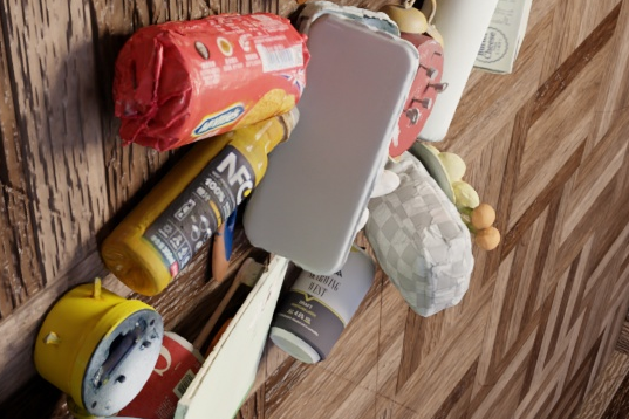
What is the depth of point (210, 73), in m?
0.664
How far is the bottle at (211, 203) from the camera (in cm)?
77.7
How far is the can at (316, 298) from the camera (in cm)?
103.8
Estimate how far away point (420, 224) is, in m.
0.980
